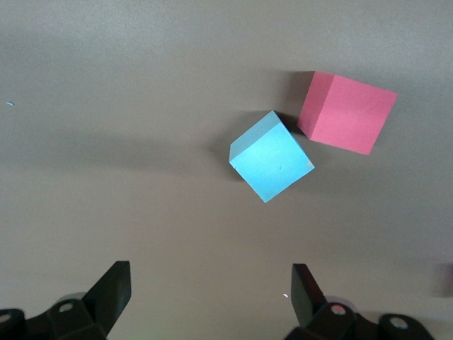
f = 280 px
If x increases rightward in the image, is the image x of the light blue block @ (272, 158) minus the image x of the red block @ (347, 113) negative or positive?
negative

Two claims: the red block @ (347, 113) is to the left of the light blue block @ (272, 158), or the red block @ (347, 113) is to the right of the light blue block @ (272, 158), from the camera's view. Which direction appears in the true claim: right or left?
right

